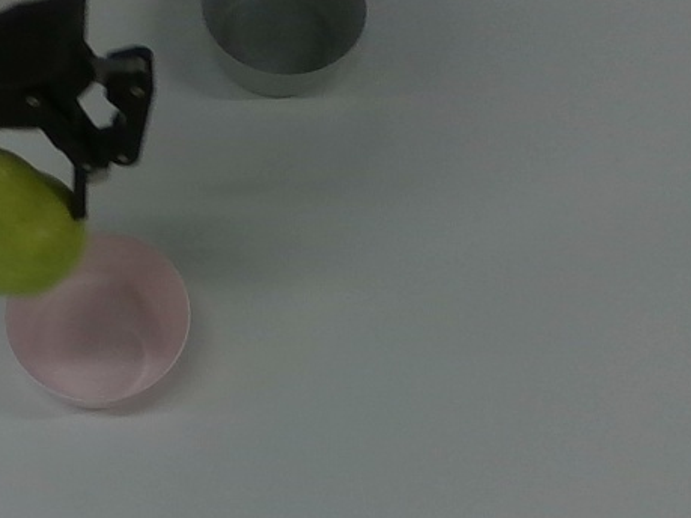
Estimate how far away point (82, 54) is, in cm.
61.8
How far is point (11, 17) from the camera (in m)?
0.56
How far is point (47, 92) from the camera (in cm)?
63.5
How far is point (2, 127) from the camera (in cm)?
65.3
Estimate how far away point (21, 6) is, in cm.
56.7
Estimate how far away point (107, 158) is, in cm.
68.0
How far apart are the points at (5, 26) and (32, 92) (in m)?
0.06
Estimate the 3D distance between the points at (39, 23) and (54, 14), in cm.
0.8
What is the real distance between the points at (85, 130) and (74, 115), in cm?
2.0
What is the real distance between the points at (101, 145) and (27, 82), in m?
0.09
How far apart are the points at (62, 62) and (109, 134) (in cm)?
8.6
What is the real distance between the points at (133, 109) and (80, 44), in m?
0.05
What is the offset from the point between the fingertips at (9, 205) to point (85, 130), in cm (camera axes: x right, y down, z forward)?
4.2, -3.7, -3.3
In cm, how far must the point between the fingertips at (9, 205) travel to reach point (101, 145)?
7.0
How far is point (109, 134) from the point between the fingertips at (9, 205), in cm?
7.4
